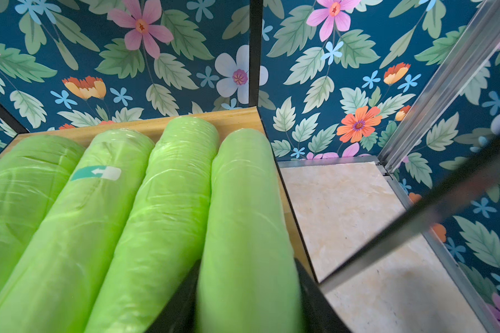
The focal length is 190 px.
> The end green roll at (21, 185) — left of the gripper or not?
Yes.
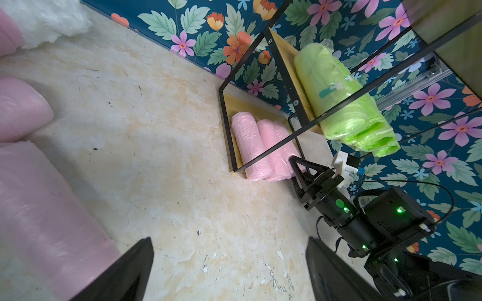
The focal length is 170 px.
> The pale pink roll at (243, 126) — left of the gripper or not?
No.
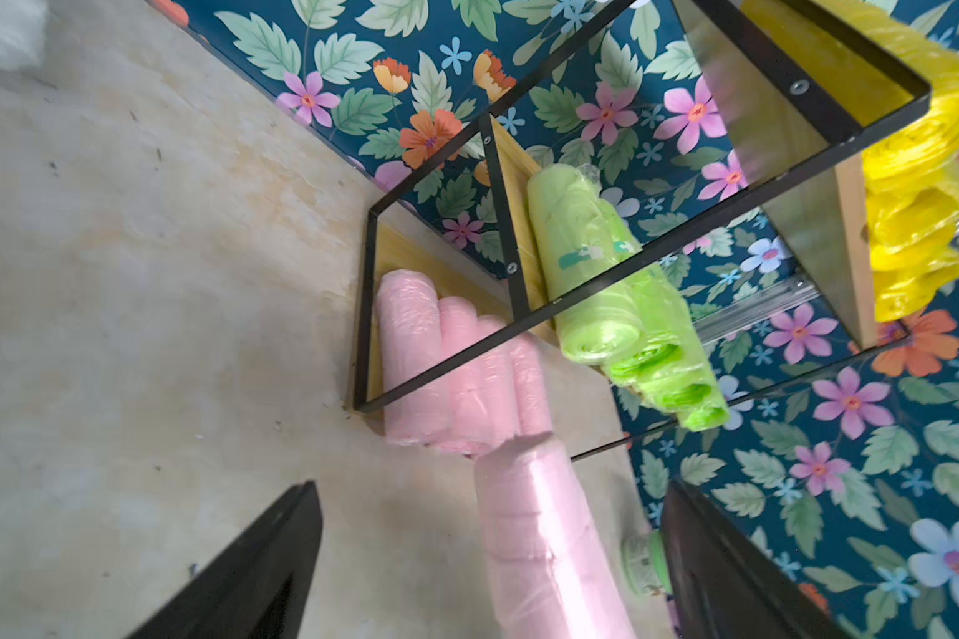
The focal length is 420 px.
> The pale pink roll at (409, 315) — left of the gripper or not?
Yes.
